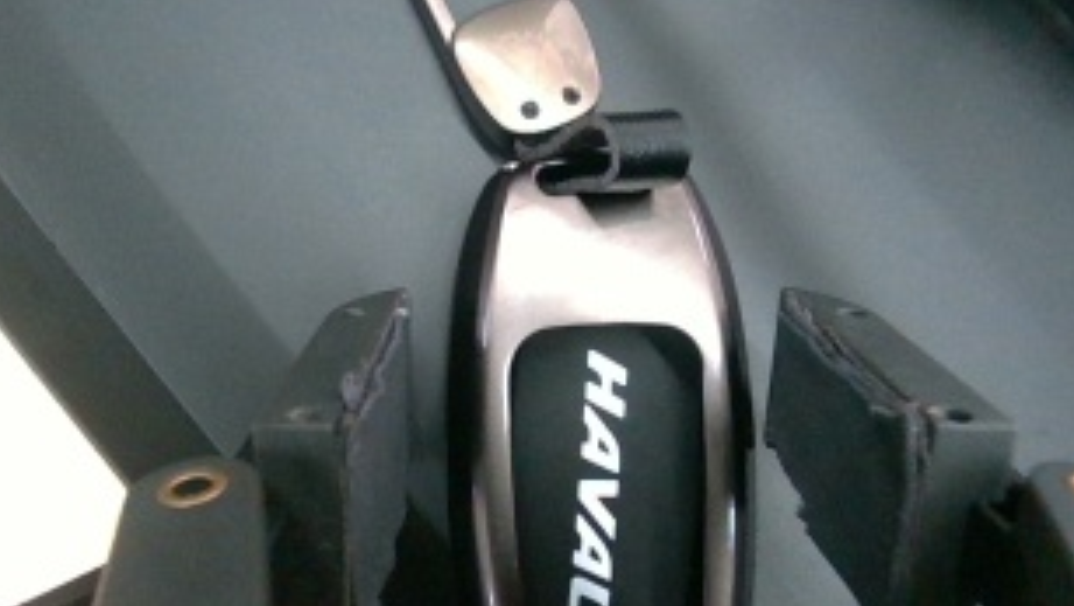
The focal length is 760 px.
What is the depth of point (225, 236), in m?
0.115
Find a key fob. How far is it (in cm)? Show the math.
Location: (603, 436)
Opposite edges: (453, 446), (750, 446)
Size in pixels = 750 - 453 = 297 px
True size ≈ 3.4 cm
Distance = focal length · true size / size in pixels = 760 · 3.4 / 297 = 8.7 cm
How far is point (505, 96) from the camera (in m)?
0.114
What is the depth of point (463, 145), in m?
0.119
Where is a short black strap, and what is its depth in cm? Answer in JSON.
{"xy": [617, 155], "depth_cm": 8.6}
